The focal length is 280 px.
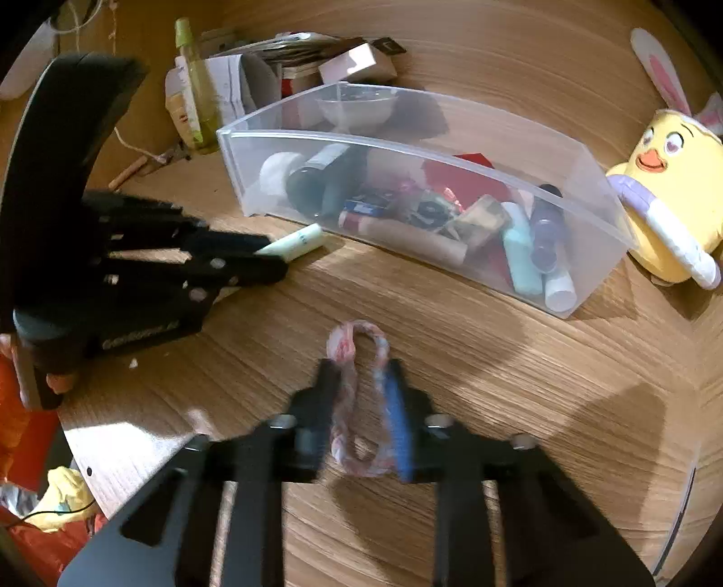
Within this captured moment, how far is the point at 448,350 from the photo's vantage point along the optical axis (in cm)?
13.5

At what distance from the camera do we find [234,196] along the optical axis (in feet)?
0.76

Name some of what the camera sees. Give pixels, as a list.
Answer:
- braided bracelet (357, 389)

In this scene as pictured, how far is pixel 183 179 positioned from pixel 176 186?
0.052 feet

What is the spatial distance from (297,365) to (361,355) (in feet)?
0.10

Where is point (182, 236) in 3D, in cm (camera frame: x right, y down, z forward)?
(-9.9, -3.6, 13.4)

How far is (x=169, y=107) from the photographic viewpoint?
0.26 metres

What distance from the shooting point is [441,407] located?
0.386ft

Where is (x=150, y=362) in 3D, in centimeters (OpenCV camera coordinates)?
(-12.4, 3.8, 13.2)

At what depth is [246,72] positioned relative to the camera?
0.21m

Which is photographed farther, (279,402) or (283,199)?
(283,199)

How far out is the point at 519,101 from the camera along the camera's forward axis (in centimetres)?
22.5

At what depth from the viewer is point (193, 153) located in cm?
32.1

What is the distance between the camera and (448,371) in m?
0.13

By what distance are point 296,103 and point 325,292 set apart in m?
0.17

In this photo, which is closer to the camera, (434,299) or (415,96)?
(434,299)

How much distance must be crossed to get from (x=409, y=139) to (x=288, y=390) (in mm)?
256

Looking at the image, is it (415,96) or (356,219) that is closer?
(356,219)
